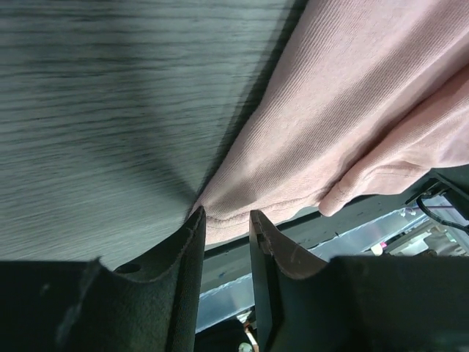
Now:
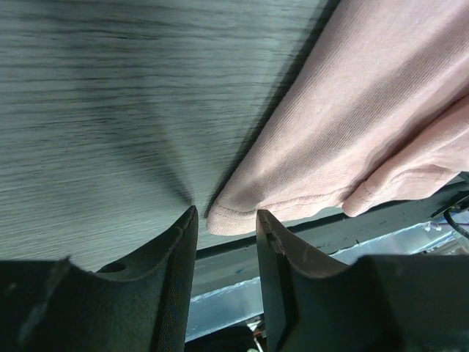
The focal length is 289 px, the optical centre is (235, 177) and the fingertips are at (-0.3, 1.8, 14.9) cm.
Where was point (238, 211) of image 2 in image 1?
[217, 219]
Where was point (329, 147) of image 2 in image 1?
[299, 157]
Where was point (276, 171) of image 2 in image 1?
[249, 183]
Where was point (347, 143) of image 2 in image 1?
[316, 153]
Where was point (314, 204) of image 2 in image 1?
[291, 209]
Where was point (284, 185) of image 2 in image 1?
[258, 195]
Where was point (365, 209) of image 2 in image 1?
[340, 208]
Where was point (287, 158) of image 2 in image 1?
[258, 169]
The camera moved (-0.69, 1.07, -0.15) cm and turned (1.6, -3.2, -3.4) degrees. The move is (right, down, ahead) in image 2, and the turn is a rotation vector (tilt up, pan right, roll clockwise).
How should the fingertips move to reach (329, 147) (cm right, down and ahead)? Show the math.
Match in image 1: (299, 157)
Lens distortion: small
With the camera's turn undone = (299, 157) rotated by (-1.6, 3.2, 3.4) degrees = (317, 169)
Parallax in y = 169 - 147 = 22 px
Pixels from centre = 169 - 177 = -8 px
Depth = (focal length * move down - pixels from centre * move ahead) / parallax = (289 * 1.07 - (-8) * (-0.15)) / 22 = (309.23 - 1.2) / 22 = 308.03 / 22 = 14.0 cm
Right of the camera = (x - centre x) * depth / focal length = (329 - 235) * 14.0 / 289 = 4.6 cm
Down from the camera = (y - centre y) * depth / focal length = (147 - 177) * 14.0 / 289 = -1.5 cm
From the fingertips = (right, down, depth) - fingertips = (4.6, -1.5, 14.0) - (-0.3, 1.8, 14.9) = (4.9, -3.3, -0.9) cm
Between the fingers? no
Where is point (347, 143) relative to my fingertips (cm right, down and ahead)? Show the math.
Match in image 1: (316, 153)
Lens distortion: small
With the camera's turn undone = (316, 153) rotated by (-1.6, 3.2, 3.4) degrees = (335, 166)
Parallax in y = 166 - 143 = 23 px
Pixels from centre = 166 - 177 = -11 px
Depth = (focal length * move down - pixels from centre * move ahead) / parallax = (289 * 1.07 - (-11) * (-0.15)) / 23 = (309.23 - 1.65) / 23 = 307.58 / 23 = 13.4 cm
Right of the camera = (x - centre x) * depth / focal length = (347 - 235) * 13.4 / 289 = 5.2 cm
Down from the camera = (y - centre y) * depth / focal length = (143 - 177) * 13.4 / 289 = -1.6 cm
From the fingertips = (right, down, depth) - fingertips = (5.2, -1.6, 13.4) - (-0.3, 1.8, 14.9) = (5.5, -3.4, -1.5) cm
Between the fingers? no
